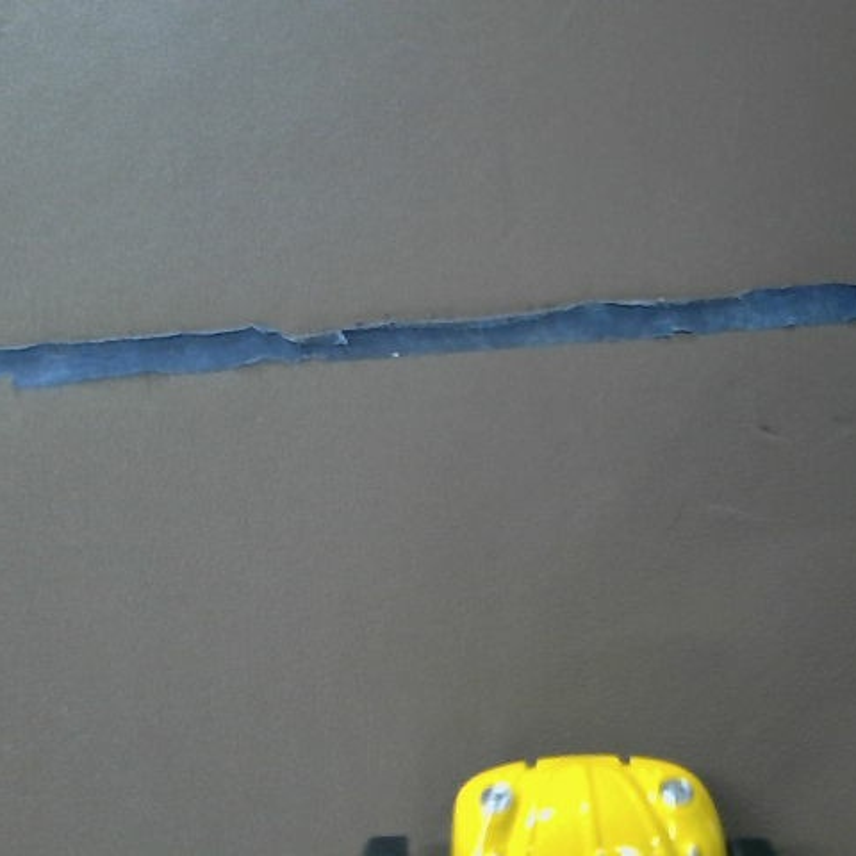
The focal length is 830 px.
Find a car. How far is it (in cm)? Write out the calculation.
Position in the image: (564, 803)
Endpoints: (455, 805), (714, 805)
Apparent size = 714 − 455 = 259 px
Actual size ≈ 4.5 cm
Distance = focal length × actual size ÷ apparent size = 830 × 4.5 ÷ 259 = 14.4 cm
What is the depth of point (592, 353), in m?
0.181
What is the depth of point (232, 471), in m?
0.171
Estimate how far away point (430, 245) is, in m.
0.184
